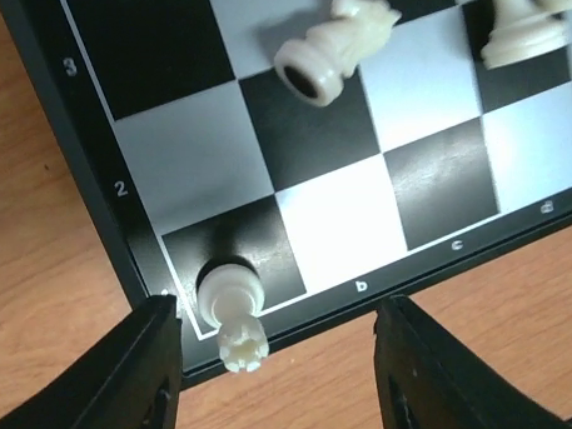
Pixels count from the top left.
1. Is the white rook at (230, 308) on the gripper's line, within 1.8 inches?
yes
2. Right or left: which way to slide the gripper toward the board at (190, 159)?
left
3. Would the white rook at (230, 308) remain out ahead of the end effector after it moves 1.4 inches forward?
no
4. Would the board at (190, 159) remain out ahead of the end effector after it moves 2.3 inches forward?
no
